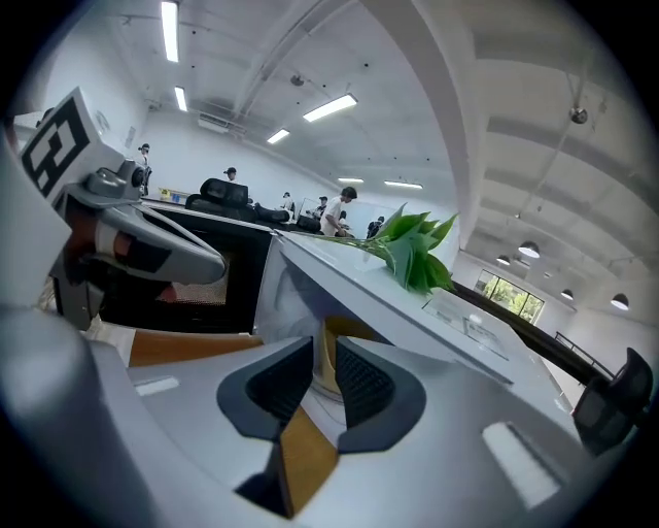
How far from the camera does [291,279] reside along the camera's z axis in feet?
1.148

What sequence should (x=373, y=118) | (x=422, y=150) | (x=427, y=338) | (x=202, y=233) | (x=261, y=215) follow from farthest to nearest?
(x=422, y=150) → (x=373, y=118) → (x=261, y=215) → (x=202, y=233) → (x=427, y=338)

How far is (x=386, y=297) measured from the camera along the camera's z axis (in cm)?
12.7

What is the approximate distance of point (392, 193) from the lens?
15.175 feet

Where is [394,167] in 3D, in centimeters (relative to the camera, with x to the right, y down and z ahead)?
(202.8, -284.7, 414.6)

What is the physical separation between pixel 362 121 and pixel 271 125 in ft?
8.817

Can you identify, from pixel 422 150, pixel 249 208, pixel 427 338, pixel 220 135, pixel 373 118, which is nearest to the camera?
pixel 427 338

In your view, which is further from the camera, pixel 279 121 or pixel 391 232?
pixel 279 121

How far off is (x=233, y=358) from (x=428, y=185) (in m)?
5.044

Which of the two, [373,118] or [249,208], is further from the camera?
[373,118]

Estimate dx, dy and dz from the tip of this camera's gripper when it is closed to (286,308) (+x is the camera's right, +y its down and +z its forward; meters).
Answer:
(-0.091, 0.060, 0.242)

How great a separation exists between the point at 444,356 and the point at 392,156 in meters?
4.866

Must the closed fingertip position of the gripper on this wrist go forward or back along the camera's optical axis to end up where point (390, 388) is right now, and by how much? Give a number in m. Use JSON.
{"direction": "back", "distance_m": 0.053}

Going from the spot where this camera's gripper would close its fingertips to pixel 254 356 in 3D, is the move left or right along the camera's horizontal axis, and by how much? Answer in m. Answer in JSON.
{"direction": "left", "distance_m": 0.031}

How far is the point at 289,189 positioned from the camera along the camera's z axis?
192.62 inches

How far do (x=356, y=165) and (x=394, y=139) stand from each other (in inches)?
79.84

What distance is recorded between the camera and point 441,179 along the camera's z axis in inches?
130.61

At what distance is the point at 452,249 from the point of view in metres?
4.048

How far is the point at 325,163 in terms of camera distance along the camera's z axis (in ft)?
17.228

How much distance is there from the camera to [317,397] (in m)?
0.198

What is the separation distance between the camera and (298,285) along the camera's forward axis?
368 millimetres

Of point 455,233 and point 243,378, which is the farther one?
point 455,233

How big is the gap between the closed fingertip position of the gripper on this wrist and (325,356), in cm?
15.4

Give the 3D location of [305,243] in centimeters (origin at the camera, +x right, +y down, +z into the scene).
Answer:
(-3.5, -2.5, 23.1)

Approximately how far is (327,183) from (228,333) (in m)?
6.169

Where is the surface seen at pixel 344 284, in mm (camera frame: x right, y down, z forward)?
(16, 24, 157)

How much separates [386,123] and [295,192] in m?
3.477
